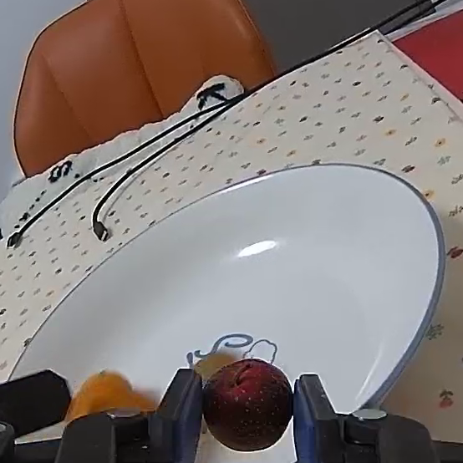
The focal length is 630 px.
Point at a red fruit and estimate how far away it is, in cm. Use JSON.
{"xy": [245, 399], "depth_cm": 12.7}
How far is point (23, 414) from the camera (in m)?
0.16
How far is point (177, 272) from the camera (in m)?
0.33
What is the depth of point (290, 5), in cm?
169.7
